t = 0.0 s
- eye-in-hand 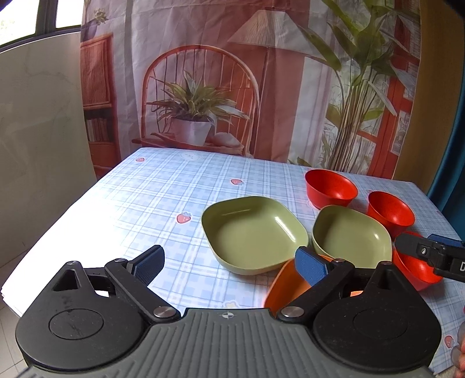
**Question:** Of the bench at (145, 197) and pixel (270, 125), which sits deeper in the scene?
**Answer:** pixel (270, 125)

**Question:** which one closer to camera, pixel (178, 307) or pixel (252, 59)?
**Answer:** pixel (178, 307)

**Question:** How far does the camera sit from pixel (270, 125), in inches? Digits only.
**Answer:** 25.3

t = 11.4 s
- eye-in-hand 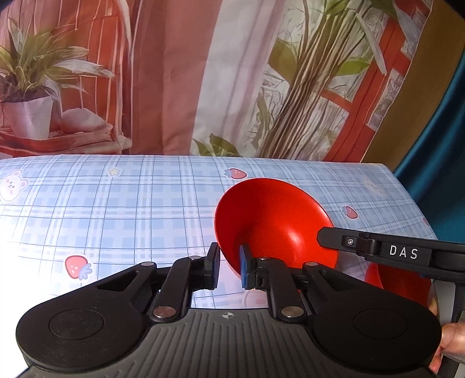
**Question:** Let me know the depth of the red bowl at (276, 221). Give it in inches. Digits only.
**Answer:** 8.4

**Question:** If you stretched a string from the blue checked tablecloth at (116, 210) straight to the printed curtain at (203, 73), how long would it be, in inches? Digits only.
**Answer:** 9.0

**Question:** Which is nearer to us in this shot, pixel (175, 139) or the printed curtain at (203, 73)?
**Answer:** printed curtain at (203, 73)

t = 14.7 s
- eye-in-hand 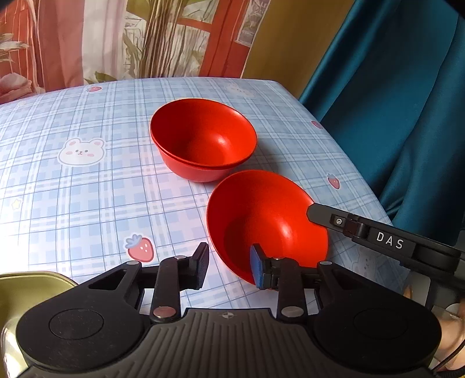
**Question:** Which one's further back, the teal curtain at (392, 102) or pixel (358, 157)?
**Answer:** pixel (358, 157)

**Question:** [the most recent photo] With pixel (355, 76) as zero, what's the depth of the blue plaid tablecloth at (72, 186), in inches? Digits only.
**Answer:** -7.9

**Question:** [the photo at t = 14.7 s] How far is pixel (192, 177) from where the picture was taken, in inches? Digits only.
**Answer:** 8.6

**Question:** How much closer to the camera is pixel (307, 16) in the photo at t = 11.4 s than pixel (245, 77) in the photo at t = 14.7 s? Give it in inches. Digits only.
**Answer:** 10.4

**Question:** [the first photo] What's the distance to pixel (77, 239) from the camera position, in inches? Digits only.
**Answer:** 11.9

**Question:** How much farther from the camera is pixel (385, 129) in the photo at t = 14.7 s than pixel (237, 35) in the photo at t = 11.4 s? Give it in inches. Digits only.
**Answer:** 2.6

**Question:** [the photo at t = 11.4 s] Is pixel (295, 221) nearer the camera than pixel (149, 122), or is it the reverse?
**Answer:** pixel (295, 221)

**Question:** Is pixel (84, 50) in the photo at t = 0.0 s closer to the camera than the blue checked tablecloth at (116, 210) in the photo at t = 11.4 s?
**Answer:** No

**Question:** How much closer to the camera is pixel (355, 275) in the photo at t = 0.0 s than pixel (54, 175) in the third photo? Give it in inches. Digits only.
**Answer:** 4.2

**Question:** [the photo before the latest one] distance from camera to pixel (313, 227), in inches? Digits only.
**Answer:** 7.7

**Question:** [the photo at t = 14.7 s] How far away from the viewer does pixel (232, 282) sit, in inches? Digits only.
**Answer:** 7.5

